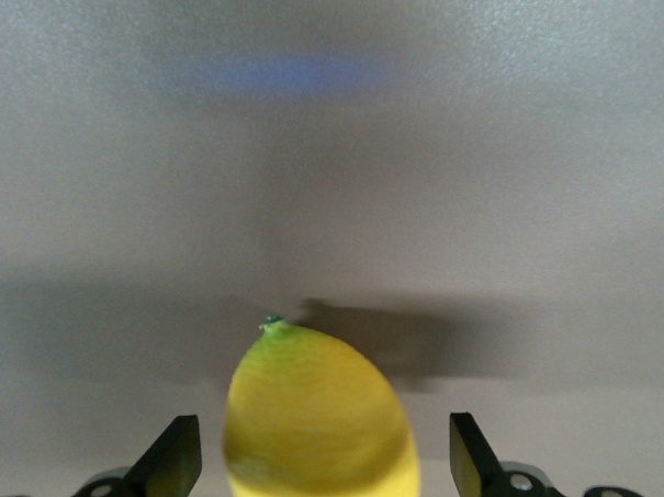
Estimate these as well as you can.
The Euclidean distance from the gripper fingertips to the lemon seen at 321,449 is 4 centimeters.
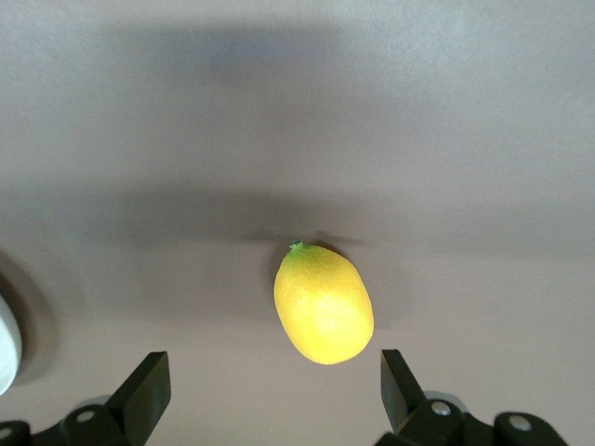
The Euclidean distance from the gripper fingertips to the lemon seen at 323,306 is 6 centimeters.
